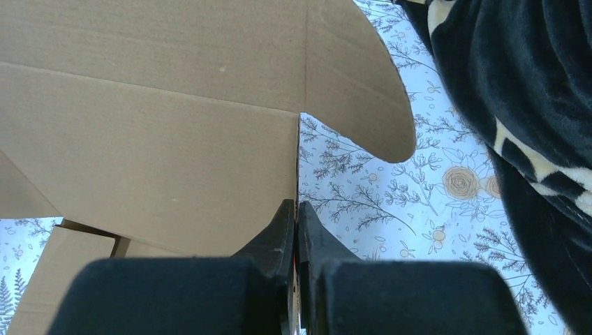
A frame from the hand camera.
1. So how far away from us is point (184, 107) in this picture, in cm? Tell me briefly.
15.2 centimeters or so.
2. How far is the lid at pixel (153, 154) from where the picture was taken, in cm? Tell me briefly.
Close to 18.8 centimeters.
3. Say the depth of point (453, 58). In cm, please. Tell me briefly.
36.4 centimeters.
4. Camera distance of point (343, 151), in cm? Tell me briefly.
Estimated at 36.4 centimeters.
